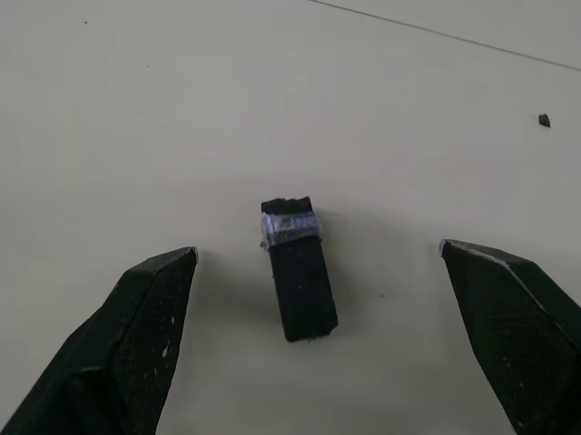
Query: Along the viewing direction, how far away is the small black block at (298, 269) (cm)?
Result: ~9.4 cm
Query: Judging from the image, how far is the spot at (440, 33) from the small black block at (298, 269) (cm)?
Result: ~12.6 cm
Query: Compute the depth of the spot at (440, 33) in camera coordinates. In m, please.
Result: ~0.152 m
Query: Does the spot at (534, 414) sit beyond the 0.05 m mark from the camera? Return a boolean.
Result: True
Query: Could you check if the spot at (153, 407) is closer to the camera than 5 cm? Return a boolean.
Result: False
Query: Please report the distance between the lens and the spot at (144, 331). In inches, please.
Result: ~2.7 in
